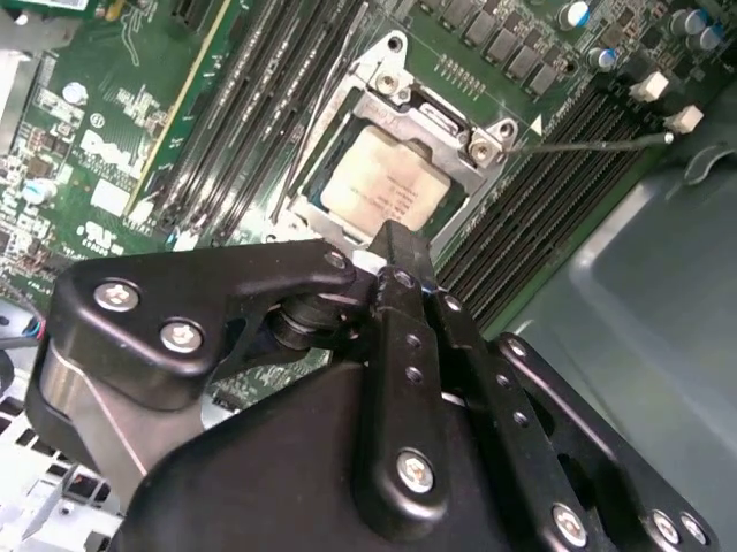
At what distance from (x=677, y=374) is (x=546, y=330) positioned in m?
0.07

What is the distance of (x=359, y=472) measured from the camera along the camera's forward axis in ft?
0.21

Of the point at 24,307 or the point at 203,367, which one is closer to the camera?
the point at 203,367

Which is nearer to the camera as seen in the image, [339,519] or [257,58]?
[339,519]

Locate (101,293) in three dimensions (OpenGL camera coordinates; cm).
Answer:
(-4.1, -0.3, -7.0)

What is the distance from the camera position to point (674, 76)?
0.18 metres

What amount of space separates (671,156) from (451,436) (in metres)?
0.17

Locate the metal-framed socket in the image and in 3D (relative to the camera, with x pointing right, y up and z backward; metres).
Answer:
[443, 121], at (0.030, 0.059, -0.177)

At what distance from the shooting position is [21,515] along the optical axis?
206 mm

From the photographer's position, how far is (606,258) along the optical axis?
200mm

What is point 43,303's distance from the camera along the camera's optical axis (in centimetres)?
21.7

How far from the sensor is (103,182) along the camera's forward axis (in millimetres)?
193

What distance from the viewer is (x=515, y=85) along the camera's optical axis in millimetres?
181

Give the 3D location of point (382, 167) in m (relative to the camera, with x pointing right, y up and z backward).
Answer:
(0.007, 0.043, -0.186)

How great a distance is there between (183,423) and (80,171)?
0.546ft

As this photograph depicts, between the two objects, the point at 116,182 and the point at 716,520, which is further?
the point at 116,182

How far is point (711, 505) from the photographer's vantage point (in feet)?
0.38

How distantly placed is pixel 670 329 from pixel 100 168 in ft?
0.75
